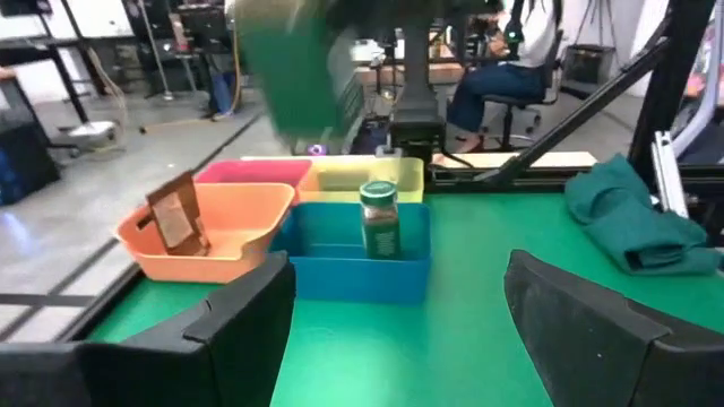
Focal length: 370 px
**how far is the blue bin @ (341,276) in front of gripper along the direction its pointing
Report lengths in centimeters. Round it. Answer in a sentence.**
The approach-axis offset between the TCP and the blue bin @ (341,276) is 27 centimeters.

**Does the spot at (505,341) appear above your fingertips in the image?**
No.

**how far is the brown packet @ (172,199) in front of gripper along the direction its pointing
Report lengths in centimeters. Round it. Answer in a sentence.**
The approach-axis offset between the TCP and the brown packet @ (172,199) is 35 centimeters.

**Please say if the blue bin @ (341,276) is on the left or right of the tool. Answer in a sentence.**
From the hand's current position, the blue bin @ (341,276) is to the left.

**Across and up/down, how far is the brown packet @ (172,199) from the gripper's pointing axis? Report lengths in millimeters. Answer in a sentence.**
Aligning the claw with the brown packet @ (172,199) in gripper coordinates takes 259 millimeters to the left and 95 millimeters down.

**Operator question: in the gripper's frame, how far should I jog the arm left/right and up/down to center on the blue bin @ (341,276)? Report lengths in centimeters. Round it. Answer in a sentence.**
To center the blue bin @ (341,276) on the tool axis, the gripper moves 4 centimeters to the left and 16 centimeters down.

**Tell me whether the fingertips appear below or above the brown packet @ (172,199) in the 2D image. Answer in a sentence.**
In the 2D image, the fingertips are below the brown packet @ (172,199).

